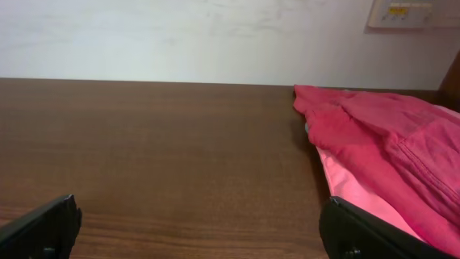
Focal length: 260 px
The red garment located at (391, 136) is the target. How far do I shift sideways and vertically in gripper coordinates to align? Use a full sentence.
The in-plane displacement from the gripper axis to the red garment located at (391, 136) amounts to 23.5 centimeters to the right and 8.8 centimeters down.

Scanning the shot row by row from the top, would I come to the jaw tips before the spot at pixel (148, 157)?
No.

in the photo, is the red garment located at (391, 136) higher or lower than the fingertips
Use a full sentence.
The red garment located at (391, 136) is higher in the photo.

